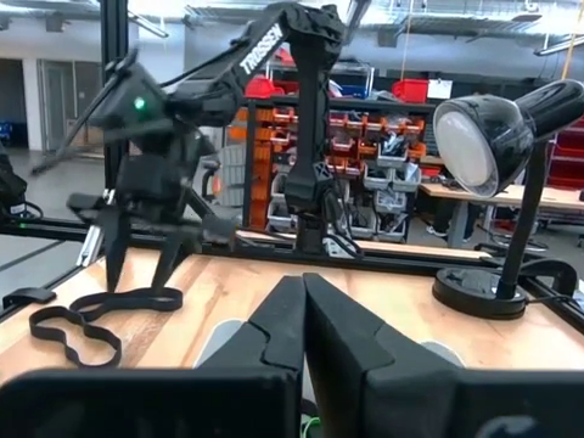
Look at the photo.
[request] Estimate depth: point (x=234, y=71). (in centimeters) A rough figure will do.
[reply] Seen from the camera, point (x=234, y=71) lies at a depth of 48 centimeters.
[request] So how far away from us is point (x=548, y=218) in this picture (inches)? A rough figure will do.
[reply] Seen from the camera, point (x=548, y=218) lies at a depth of 142 inches.
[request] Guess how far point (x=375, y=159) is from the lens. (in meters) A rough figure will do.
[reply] Point (x=375, y=159) has a depth from the camera of 2.23 meters.
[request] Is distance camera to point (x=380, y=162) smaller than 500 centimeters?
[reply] yes
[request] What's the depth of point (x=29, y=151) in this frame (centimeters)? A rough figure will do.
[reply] The camera is separated from point (x=29, y=151) by 471 centimeters.
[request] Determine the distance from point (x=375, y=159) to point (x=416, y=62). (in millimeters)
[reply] Measured in 3D, the distance from point (x=375, y=159) to point (x=416, y=62) is 2958 millimeters.
